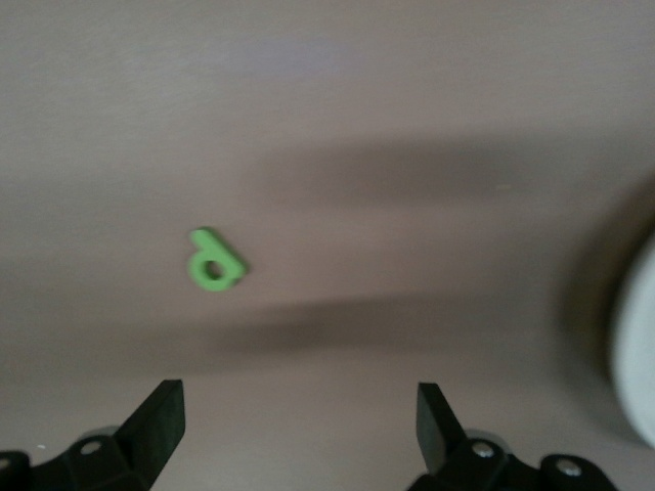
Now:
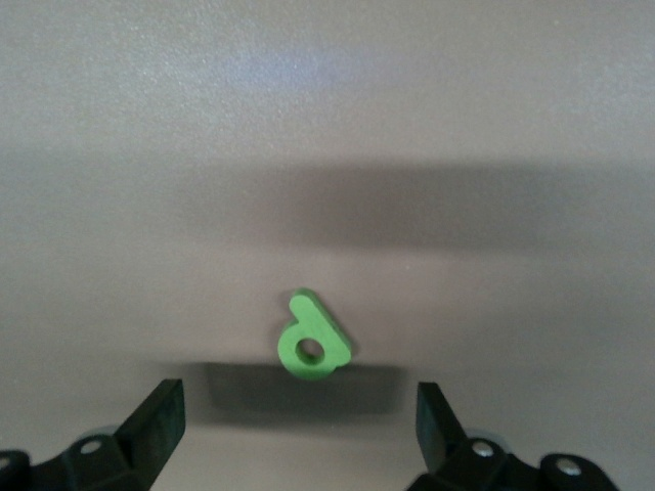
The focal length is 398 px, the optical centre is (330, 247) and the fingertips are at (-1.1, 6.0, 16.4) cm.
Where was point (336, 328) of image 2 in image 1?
[230, 253]
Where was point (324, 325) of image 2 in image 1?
[218, 249]
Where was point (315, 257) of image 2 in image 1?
[215, 203]
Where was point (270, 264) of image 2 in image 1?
[178, 211]
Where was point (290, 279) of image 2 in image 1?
[193, 220]
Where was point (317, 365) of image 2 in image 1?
[222, 280]
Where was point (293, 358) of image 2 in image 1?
[202, 276]
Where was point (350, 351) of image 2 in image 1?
[243, 268]
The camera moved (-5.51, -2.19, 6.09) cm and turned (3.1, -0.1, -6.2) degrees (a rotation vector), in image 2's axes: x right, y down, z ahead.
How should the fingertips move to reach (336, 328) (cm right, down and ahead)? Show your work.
Match in image 1: (230, 253)
Lens distortion: small
Corrected for the turn = (230, 253) rotated by (-3.1, 0.1, 6.2) degrees = (229, 264)
Shift in x = 229 − 336 = -107 px
Pixels from centre = 229 − 330 = -101 px
Depth = (focal length × move right − pixels from centre × move ahead) ÷ shift = (398 × (-5.51) − (-101) × 6.09) ÷ (-107) = (-2192.98 − (-615.09)) ÷ (-107) = -1577.89 ÷ (-107) = 14.7 cm
Right of the camera = (x − centre x) × depth ÷ focal length = (336 − 330) × 14.7 ÷ 398 = 0.2 cm
Down from the camera = (y − centre y) × depth ÷ focal length = (328 − 247) × 14.7 ÷ 398 = 3.0 cm
Offset = (right, down, depth) − fingertips = (0.2, 3.0, 14.7) − (-1.1, 6.0, 16.4) = (1.3, -3.0, -1.7) cm
If I closed now, would that point be between the fingertips? no
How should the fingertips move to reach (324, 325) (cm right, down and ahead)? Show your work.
Match in image 1: (218, 249)
Lens distortion: small
Corrected for the turn = (218, 249) rotated by (-3.1, 0.1, 6.2) degrees = (218, 258)
Shift in x = 218 − 324 = -106 px
Pixels from centre = 218 − 330 = -112 px
Depth = (focal length × move right − pixels from centre × move ahead) ÷ shift = (398 × (-5.51) − (-112) × 6.09) ÷ (-106) = (-2192.98 − (-682.08)) ÷ (-106) = -1510.9 ÷ (-106) = 14.3 cm
Right of the camera = (x − centre x) × depth ÷ focal length = (324 − 330) × 14.3 ÷ 398 = -0.2 cm
Down from the camera = (y − centre y) × depth ÷ focal length = (325 − 247) × 14.3 ÷ 398 = 2.8 cm
Offset = (right, down, depth) − fingertips = (-0.2, 2.8, 14.3) − (-1.1, 6.0, 16.4) = (0.9, -3.2, -2.1) cm
If I closed now, would that point be between the fingertips? no
